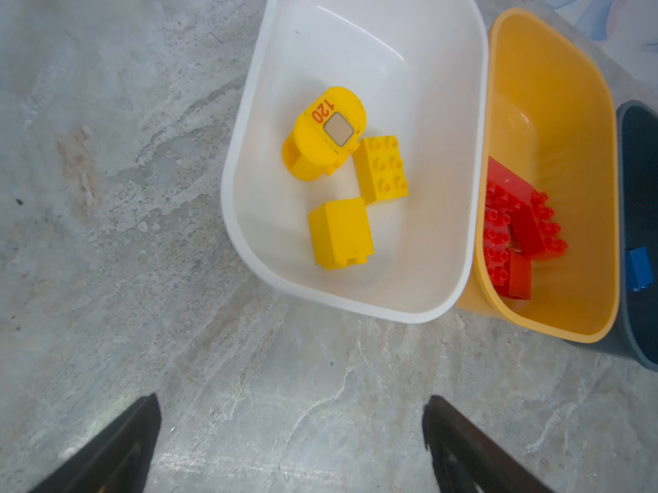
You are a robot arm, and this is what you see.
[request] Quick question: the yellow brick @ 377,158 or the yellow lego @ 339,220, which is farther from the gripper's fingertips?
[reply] The yellow brick
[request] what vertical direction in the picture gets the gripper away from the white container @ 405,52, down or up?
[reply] Down
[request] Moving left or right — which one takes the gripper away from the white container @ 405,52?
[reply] Left
